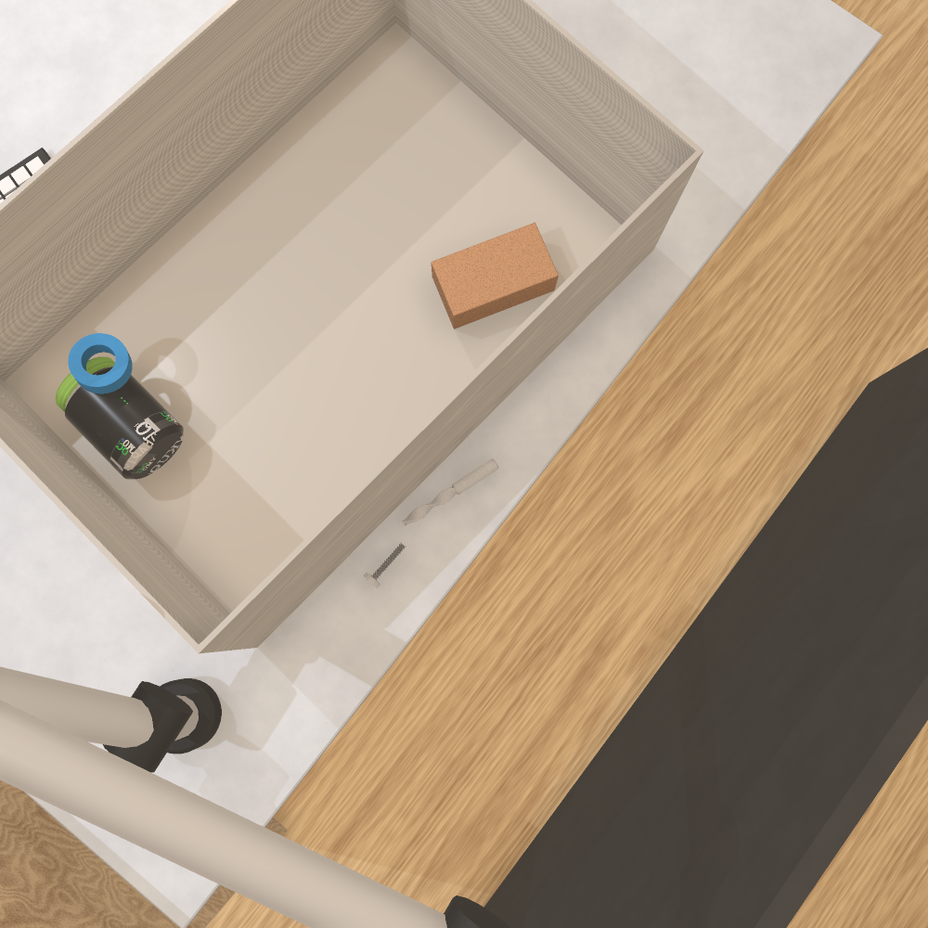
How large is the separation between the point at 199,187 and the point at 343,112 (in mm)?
184

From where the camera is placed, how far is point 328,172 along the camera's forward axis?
1.05m

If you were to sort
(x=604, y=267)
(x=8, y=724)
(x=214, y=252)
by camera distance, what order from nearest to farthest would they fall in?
(x=8, y=724)
(x=604, y=267)
(x=214, y=252)

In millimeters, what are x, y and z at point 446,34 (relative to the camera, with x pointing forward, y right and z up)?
(1013, -18, 458)

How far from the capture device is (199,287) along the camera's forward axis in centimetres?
103.0

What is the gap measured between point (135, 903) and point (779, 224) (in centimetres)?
158.5

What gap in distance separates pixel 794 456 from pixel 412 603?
3.458 feet

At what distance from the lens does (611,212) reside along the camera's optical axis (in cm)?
104.0

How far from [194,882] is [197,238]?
0.67 metres

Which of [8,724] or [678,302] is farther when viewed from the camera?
[678,302]

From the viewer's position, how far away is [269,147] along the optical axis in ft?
3.47

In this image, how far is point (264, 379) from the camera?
1013 mm

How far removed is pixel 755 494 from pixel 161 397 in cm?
115.2

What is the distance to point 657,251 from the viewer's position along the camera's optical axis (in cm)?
104.2

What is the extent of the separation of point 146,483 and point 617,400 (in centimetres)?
102.1

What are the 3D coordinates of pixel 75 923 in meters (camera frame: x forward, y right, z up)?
(0.938, -0.384, -0.455)

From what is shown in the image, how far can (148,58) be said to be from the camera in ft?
3.54

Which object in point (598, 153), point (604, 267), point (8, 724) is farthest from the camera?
point (598, 153)

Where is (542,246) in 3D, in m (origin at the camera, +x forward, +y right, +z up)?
(0.990, 0.082, 0.227)

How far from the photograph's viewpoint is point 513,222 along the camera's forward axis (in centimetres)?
104.4

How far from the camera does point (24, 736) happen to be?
1.900 feet

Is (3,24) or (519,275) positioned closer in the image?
(519,275)
